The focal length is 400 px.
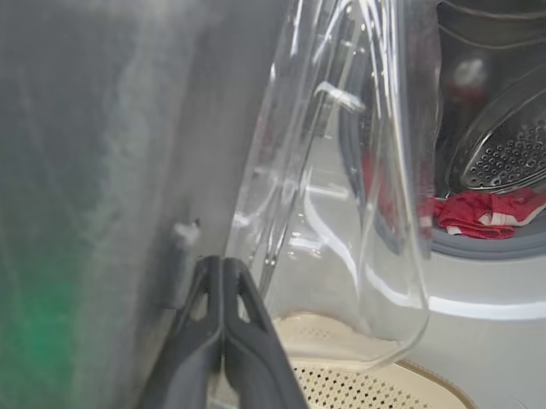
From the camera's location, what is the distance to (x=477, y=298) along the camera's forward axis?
515 mm

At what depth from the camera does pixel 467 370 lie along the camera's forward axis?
0.564 meters

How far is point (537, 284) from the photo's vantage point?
0.487 m

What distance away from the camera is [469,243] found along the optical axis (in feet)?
1.648

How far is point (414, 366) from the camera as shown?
525 millimetres

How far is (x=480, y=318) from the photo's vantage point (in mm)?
523

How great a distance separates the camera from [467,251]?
50.6 cm
